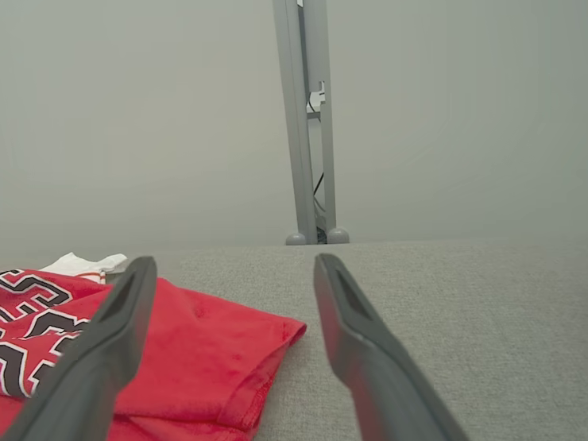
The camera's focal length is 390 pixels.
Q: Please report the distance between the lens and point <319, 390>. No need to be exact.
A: ~24 cm
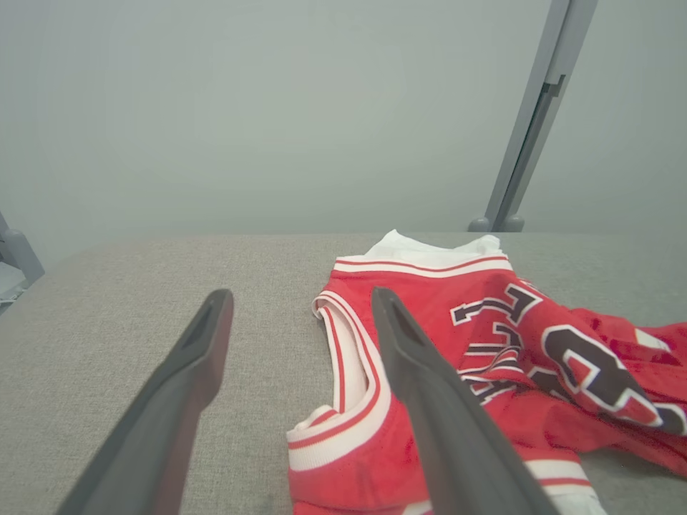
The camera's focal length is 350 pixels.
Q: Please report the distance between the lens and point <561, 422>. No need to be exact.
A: ~19 cm
